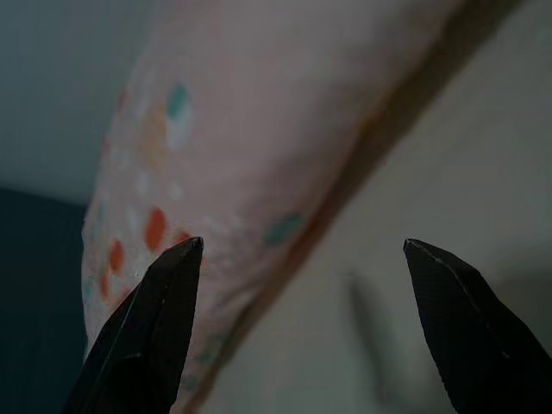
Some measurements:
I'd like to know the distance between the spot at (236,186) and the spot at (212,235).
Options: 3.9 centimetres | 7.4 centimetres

3.9 centimetres

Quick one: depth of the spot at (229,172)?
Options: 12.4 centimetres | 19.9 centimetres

19.9 centimetres

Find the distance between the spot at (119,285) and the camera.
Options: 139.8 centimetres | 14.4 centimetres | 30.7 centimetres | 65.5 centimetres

30.7 centimetres

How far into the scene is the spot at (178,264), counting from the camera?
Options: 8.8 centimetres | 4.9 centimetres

8.8 centimetres

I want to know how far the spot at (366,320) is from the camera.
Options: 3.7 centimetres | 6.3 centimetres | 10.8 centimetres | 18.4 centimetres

18.4 centimetres

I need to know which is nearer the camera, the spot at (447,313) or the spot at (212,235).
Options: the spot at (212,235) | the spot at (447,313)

the spot at (447,313)

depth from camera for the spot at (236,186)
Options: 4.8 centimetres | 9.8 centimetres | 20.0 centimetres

20.0 centimetres

